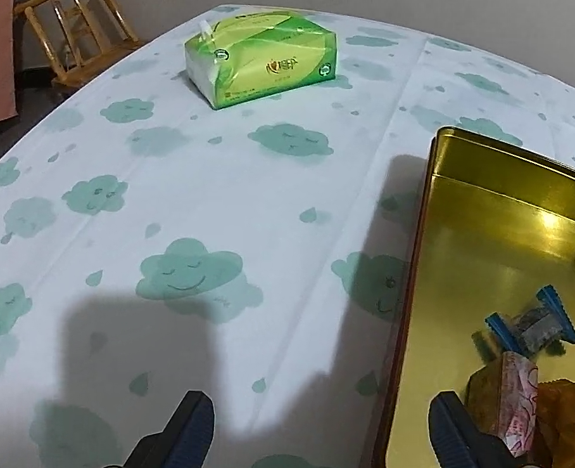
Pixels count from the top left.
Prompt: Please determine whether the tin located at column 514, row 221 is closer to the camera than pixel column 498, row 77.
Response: yes

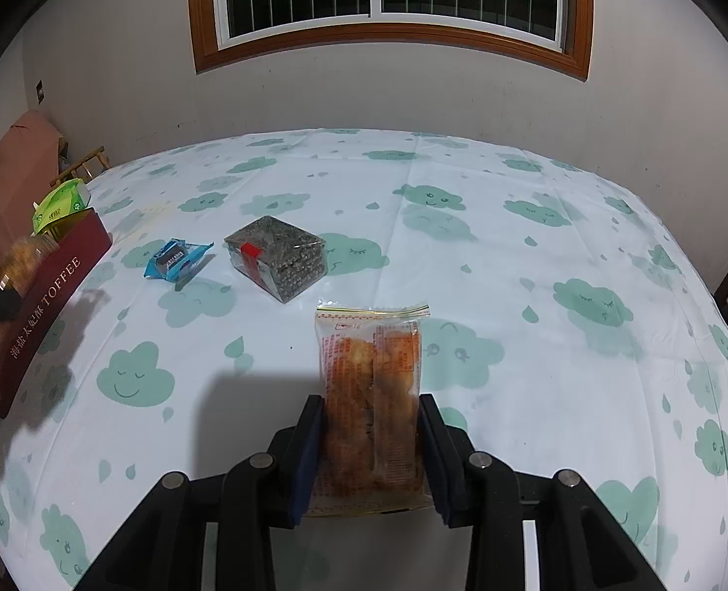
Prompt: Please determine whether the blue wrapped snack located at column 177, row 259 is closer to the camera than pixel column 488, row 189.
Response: yes

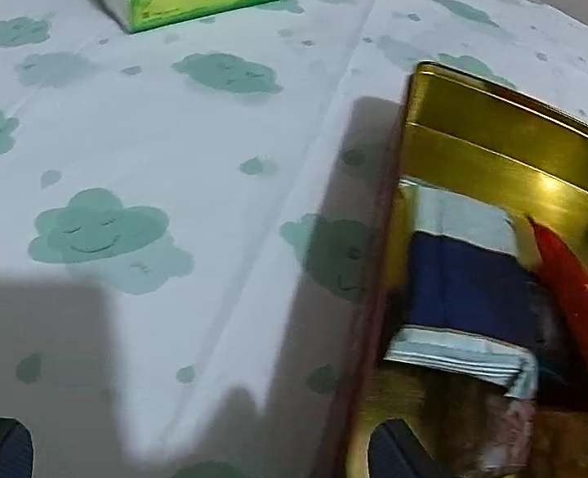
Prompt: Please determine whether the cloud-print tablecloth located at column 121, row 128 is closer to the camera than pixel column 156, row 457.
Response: no

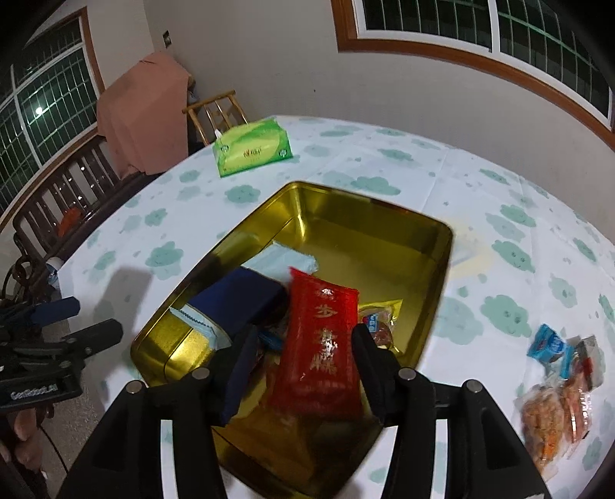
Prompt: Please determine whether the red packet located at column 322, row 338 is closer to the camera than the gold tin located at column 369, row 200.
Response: yes

